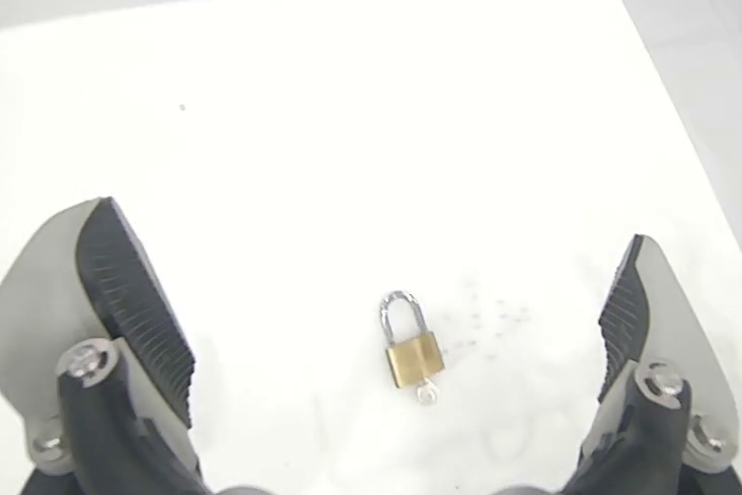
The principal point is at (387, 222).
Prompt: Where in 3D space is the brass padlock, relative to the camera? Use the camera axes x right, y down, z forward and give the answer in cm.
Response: (1.6, 11.9, 40.2)

